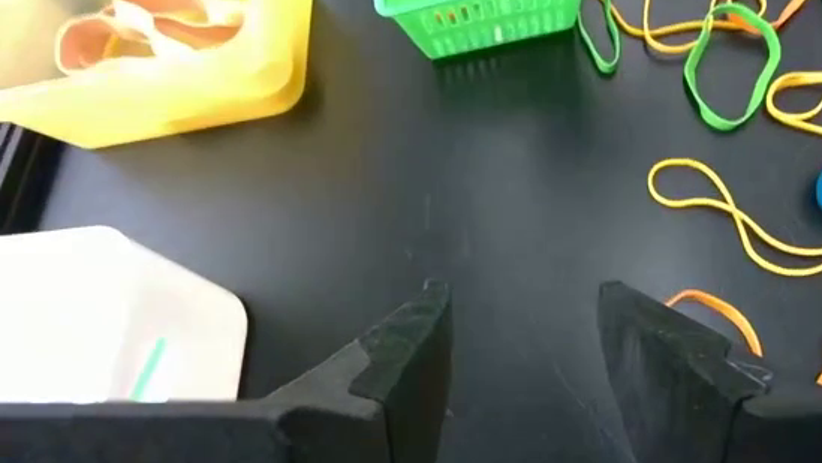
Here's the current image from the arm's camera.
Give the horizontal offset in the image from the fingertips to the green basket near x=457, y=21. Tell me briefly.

25 mm to the left.

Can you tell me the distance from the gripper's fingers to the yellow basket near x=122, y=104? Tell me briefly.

Approximately 288 mm.

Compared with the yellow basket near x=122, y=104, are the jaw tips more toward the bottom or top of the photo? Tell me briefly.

The jaw tips are nearer the bottom of the photo than the yellow basket near x=122, y=104.

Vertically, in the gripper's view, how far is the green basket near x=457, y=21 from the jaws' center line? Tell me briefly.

65 mm up in the wrist view.

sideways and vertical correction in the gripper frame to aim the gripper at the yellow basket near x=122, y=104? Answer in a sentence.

Shift 219 mm to the left and 21 mm up.

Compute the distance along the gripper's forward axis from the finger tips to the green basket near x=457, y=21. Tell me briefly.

182 mm.

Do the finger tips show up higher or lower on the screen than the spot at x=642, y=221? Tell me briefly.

The finger tips are lower in the photo.

